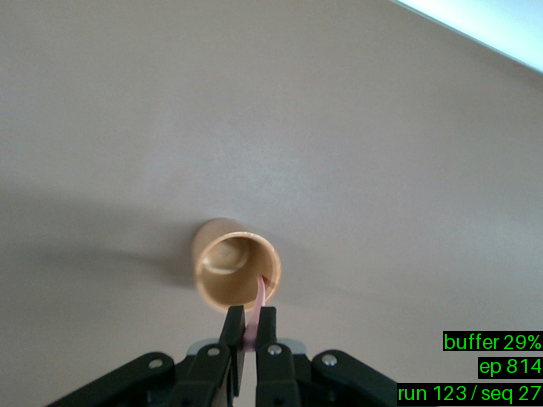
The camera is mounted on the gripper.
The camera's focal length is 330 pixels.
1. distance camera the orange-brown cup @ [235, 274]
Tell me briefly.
About 387 millimeters.
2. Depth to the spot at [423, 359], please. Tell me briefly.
Somewhere near 501 millimeters.
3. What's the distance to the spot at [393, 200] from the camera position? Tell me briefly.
I'd say 475 millimeters.
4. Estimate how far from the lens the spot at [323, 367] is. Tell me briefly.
Estimated at 105 millimeters.
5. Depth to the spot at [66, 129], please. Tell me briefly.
It's roughly 363 millimeters from the lens.
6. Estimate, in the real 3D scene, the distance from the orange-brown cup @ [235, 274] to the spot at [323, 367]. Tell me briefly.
About 289 millimeters apart.
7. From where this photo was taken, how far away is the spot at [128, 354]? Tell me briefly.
It's about 390 millimeters away.
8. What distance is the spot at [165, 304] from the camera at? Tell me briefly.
Close to 398 millimeters.
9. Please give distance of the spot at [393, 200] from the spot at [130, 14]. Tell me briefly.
roughly 412 millimeters
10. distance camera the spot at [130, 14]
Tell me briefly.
The camera is 375 millimeters from the spot at [130, 14].
